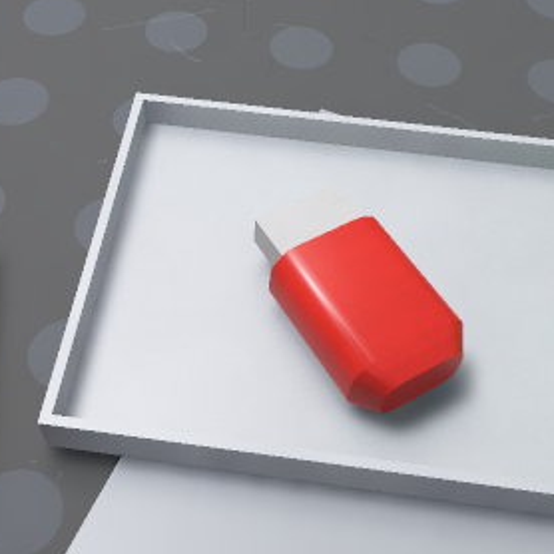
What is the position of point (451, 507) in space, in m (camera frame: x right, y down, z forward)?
(0.037, 0.049, 0.173)

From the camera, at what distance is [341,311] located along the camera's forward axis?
175 millimetres

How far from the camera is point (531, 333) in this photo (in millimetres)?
196

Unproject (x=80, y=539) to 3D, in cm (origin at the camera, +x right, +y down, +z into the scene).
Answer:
(-4.0, 5.4, 16.4)

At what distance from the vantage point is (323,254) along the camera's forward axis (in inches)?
7.22

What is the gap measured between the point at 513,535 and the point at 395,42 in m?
0.155

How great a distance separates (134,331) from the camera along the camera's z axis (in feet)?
0.623

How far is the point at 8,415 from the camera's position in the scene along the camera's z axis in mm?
180

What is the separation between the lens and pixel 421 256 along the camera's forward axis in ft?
0.680

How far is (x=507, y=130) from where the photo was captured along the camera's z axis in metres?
0.240

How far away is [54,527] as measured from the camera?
167 mm
